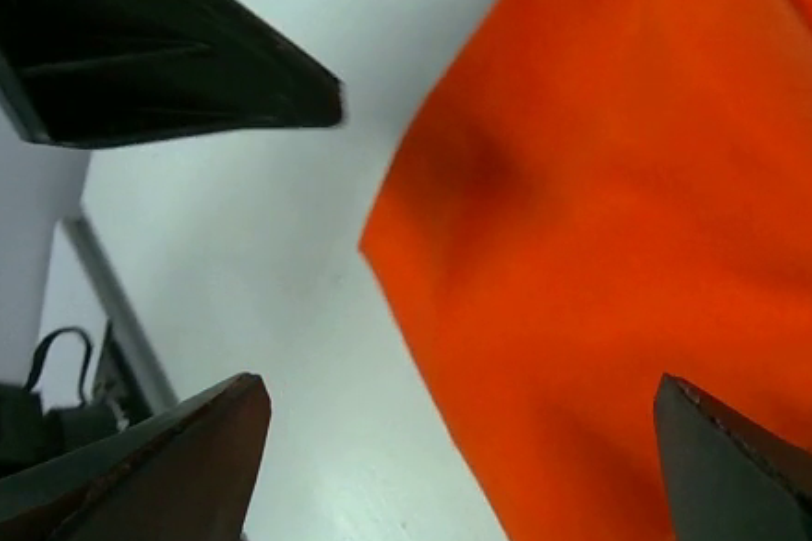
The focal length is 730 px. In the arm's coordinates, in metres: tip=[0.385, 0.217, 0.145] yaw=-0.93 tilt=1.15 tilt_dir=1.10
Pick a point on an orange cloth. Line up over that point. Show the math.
Orange cloth: pixel (681, 165)
Where the gripper would land: (749, 380)
Error right in the image ≈ -0.006 m
Error up in the image ≈ 0.068 m
Image right, in the arm's axes = (cos(yaw), sin(yaw)) = (cos(-0.93), sin(-0.93)) = (0.598, -0.802)
Image up, in the arm's axes = (-sin(yaw), cos(yaw)) = (0.802, 0.598)
Move = error right * image right + error up * image up = -0.006 * (0.598, -0.802) + 0.068 * (0.802, 0.598) = (0.051, 0.045) m
Goal = tip + move = (0.385, 0.217) + (0.051, 0.045) = (0.436, 0.262) m
Distance to move = sqrt(0.051^2 + 0.045^2) = 0.068 m
Lined up before moving (within 0.02 m)? 0.068 >= 0.02, so no
